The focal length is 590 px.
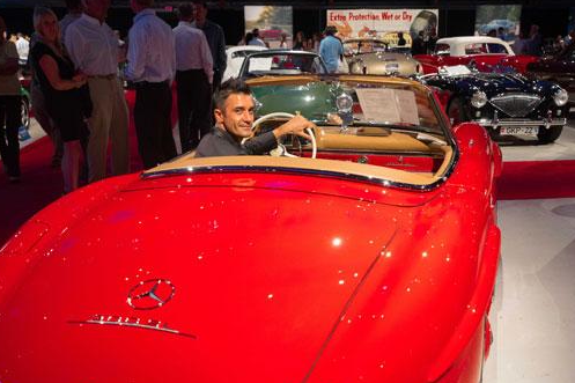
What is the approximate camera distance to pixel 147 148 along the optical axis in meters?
5.36

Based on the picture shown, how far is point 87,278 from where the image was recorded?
1.87 meters

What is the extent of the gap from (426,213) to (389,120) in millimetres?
1279

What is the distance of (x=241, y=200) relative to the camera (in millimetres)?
2224

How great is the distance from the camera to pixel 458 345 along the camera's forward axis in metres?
1.64

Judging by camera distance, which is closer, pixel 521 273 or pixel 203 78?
pixel 521 273

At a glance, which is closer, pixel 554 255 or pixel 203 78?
pixel 554 255

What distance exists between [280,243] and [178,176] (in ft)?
2.45

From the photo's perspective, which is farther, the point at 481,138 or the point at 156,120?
the point at 156,120

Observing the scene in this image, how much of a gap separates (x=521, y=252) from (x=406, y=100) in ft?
4.74

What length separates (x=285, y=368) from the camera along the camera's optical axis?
1.49m

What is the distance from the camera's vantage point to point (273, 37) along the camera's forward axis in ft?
73.4

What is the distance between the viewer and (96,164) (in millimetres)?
5048

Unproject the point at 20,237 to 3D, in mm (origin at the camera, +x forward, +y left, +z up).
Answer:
(2306, 1038, -180)

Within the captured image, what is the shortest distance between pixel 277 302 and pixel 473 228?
892 millimetres

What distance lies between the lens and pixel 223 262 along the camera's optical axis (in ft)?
6.15

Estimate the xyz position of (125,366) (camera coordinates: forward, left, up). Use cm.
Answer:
(150, 41, -44)

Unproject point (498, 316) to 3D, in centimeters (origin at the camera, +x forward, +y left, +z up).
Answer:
(308, -111, -66)

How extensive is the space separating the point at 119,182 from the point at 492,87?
6184 mm

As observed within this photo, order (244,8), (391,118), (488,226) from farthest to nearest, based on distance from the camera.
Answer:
(244,8) → (391,118) → (488,226)

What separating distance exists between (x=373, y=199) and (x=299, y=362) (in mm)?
893

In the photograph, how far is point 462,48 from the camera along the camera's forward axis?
12524 mm

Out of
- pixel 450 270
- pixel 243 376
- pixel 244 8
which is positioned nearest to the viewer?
pixel 243 376
